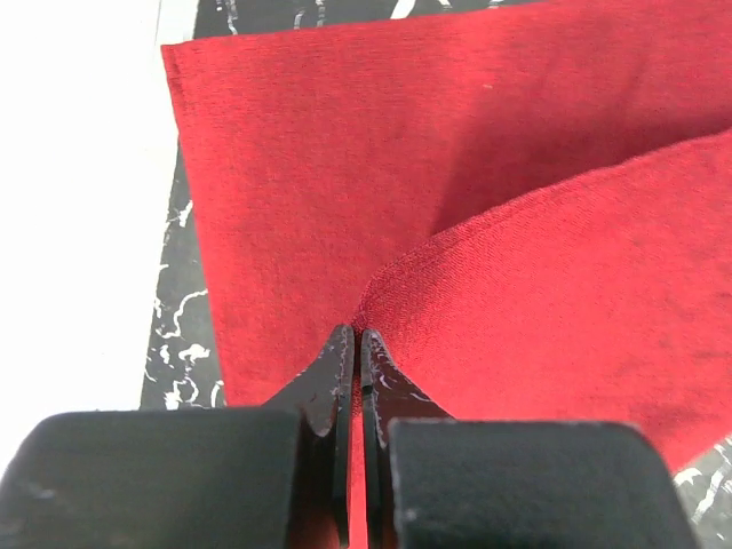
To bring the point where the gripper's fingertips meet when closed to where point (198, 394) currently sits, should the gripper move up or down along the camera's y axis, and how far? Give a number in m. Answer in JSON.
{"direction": "down", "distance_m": 0.065}

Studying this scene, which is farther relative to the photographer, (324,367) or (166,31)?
(166,31)

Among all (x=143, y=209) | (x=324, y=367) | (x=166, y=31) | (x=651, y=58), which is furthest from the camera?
(x=143, y=209)

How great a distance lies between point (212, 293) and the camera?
300mm

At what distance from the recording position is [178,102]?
268mm

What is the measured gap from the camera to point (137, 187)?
0.29 m

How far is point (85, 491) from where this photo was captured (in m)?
0.03

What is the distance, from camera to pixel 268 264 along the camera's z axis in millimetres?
287

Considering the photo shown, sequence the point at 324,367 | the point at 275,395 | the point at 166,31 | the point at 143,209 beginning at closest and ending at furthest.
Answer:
the point at 275,395
the point at 324,367
the point at 166,31
the point at 143,209

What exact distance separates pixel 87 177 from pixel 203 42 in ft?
0.40

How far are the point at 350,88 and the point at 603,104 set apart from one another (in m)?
0.14

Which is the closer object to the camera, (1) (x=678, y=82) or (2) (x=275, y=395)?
(2) (x=275, y=395)

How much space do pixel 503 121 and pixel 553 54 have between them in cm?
4.0

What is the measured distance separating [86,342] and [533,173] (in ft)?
1.10

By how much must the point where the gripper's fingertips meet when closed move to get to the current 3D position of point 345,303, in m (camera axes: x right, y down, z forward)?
(-0.012, -0.003, 0.135)

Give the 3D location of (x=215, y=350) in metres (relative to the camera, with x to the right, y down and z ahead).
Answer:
(-0.106, 0.050, 0.312)

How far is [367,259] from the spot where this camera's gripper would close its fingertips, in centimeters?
12.9

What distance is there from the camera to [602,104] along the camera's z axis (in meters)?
0.23

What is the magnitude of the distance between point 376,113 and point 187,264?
15.8 centimetres

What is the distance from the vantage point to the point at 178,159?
0.915 feet

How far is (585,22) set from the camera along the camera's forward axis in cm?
22.2

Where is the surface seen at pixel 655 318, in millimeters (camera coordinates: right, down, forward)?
(162, 22, 248)

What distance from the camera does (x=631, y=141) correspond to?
23.2cm

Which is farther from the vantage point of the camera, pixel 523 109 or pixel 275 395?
pixel 523 109

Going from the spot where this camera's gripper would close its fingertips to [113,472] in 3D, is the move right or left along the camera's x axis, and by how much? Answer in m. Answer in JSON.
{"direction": "left", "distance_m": 0.016}

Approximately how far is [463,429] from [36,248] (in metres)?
0.32

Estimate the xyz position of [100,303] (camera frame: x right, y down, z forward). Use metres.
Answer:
(-0.195, 0.018, 0.322)
